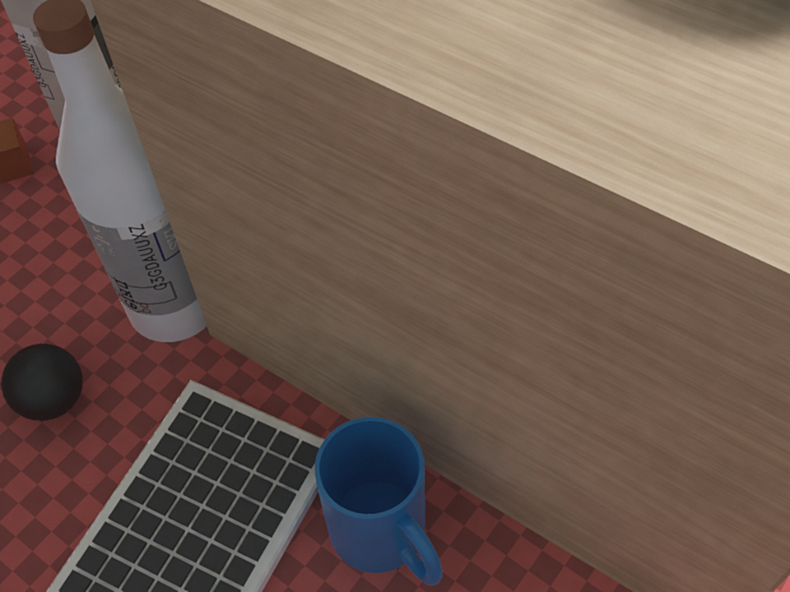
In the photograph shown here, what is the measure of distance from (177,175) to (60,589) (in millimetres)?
293

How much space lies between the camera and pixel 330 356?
2.229 ft

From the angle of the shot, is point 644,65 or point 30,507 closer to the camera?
point 644,65

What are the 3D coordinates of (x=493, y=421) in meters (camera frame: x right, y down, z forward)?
(0.060, 0.077, 0.603)

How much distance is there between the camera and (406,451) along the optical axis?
65.0 cm

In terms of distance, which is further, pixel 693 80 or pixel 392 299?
pixel 392 299

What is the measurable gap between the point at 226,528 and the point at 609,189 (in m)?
0.414

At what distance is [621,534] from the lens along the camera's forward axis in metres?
0.613

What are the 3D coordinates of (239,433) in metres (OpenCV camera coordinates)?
(-0.114, 0.102, 0.726)

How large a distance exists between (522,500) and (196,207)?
0.291m

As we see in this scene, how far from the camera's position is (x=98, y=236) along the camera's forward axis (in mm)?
683

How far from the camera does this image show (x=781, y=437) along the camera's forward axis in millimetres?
440

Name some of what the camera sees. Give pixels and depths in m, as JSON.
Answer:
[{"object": "mug", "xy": [374, 484], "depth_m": 0.715}, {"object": "ball", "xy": [42, 381], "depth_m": 0.714}]

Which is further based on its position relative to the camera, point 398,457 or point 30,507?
point 30,507

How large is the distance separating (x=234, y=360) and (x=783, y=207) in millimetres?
495

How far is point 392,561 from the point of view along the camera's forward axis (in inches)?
26.34

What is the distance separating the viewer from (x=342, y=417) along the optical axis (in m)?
0.750

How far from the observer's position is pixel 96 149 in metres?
0.620
